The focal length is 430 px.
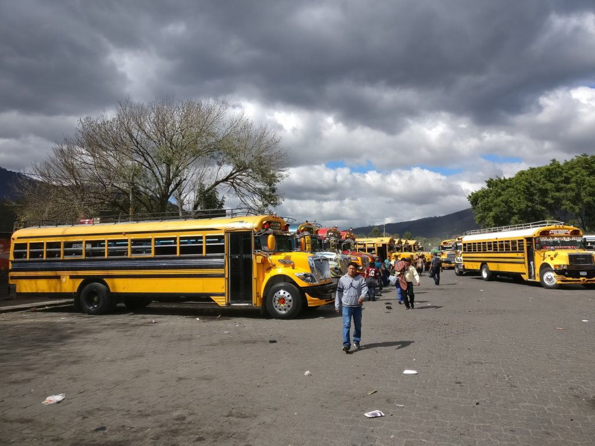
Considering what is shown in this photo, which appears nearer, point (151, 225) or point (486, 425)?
point (486, 425)

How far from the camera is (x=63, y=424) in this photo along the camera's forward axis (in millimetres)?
4629

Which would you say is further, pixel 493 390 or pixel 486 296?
pixel 486 296

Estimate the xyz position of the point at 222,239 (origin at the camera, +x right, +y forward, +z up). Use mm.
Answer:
(-2166, 12273, -477)

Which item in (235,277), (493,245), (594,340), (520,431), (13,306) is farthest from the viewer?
(493,245)

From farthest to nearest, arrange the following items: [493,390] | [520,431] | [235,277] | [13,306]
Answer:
1. [13,306]
2. [235,277]
3. [493,390]
4. [520,431]

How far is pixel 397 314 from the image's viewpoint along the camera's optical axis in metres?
12.8

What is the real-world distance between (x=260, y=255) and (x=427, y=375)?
6.60 metres

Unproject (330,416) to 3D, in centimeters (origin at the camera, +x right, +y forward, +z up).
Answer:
(37, 470, -213)

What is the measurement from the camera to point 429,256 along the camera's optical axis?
49469 mm

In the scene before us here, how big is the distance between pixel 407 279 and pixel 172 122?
19.1m

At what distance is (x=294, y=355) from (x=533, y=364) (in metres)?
3.80

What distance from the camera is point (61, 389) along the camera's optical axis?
19.2 ft

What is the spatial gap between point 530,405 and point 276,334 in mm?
5790

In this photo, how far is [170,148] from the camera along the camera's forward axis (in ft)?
84.7

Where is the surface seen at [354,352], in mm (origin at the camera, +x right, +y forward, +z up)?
(1030, 7676, -2338)

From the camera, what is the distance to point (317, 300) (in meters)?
11.7

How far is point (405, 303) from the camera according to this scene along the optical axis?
13.6 m

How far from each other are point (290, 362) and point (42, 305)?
529 inches

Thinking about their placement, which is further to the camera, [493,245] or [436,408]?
[493,245]

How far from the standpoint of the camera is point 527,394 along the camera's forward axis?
5.19 m

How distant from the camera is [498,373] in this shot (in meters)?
6.12

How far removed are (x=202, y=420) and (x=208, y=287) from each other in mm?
7715
